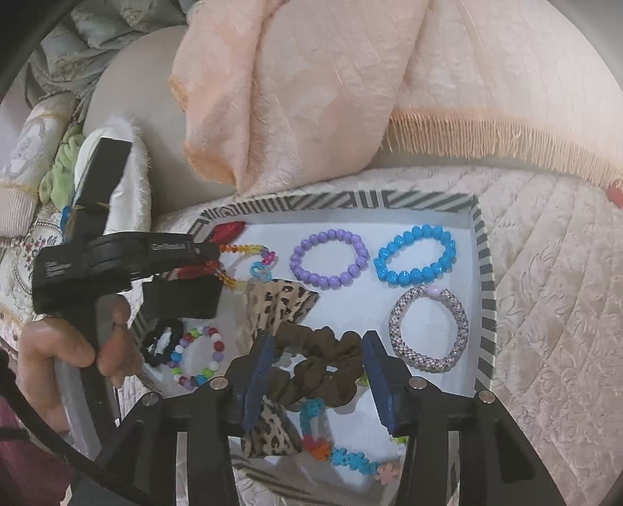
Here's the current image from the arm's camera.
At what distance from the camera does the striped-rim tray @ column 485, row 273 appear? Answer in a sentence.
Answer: Measured from the camera, the striped-rim tray @ column 485, row 273 is 12.6 centimetres away.
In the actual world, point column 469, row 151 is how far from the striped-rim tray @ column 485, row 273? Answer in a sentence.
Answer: The direct distance between point column 469, row 151 and the striped-rim tray @ column 485, row 273 works out to 16.5 centimetres.
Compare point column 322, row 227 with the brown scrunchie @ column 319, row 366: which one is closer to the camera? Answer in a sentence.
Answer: Between point column 322, row 227 and the brown scrunchie @ column 319, row 366, the one closer to the camera is the brown scrunchie @ column 319, row 366.
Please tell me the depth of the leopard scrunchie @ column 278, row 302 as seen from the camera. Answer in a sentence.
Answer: The camera sees the leopard scrunchie @ column 278, row 302 at a depth of 18.5 centimetres.
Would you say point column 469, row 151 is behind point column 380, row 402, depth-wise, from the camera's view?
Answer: Yes
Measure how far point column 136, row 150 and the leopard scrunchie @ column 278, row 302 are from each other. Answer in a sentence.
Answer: Going straight from point column 136, row 150 to the leopard scrunchie @ column 278, row 302 covers 45.7 centimetres.
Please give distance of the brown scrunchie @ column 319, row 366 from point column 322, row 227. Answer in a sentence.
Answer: From the brown scrunchie @ column 319, row 366 to point column 322, row 227 it is 14.9 centimetres.
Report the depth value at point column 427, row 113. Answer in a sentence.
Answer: The depth of point column 427, row 113 is 18.5 centimetres.
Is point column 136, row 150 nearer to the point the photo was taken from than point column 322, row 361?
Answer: No
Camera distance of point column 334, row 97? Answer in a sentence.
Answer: From the viewpoint of this photo, point column 334, row 97 is 20.6 centimetres away.
